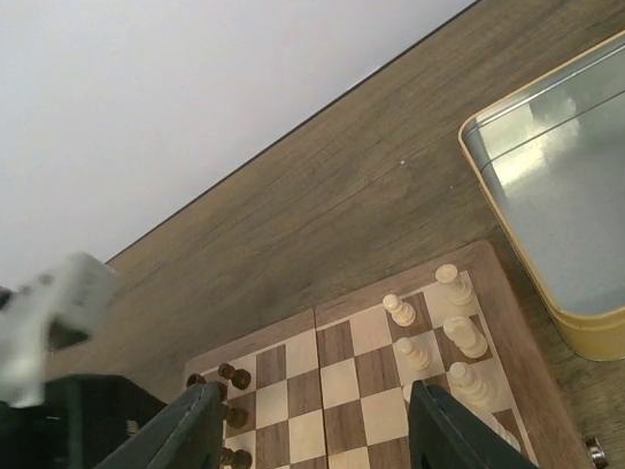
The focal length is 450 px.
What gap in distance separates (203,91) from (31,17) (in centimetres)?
19.3

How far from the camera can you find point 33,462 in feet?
0.568

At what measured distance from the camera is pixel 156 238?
2.077ft

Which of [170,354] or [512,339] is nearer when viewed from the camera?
[512,339]

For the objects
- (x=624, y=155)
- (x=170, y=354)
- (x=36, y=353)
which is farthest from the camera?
(x=170, y=354)

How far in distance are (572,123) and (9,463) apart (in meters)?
0.409

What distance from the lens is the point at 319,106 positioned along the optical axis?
24.19 inches

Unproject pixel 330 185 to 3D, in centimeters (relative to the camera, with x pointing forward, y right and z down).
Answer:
(48.3, 1.9, -5.2)

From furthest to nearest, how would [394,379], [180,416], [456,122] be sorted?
[456,122], [394,379], [180,416]

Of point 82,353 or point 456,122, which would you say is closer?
point 456,122

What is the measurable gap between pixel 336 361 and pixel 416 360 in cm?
6.7

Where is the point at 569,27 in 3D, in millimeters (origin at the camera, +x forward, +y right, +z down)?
(421, 238, -192)

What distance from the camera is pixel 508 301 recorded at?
10.98 inches

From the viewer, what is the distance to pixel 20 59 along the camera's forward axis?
50.1cm

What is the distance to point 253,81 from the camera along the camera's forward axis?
57.3 cm

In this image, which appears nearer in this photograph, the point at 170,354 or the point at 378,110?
the point at 170,354

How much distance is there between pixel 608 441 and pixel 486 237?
0.155 m

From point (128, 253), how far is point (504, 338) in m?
0.552

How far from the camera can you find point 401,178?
16.91 inches

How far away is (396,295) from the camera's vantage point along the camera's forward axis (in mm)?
296

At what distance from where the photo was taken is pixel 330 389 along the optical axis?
312mm

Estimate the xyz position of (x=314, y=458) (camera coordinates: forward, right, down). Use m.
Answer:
(0.289, 0.001, 0.147)

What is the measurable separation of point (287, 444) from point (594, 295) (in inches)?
8.76
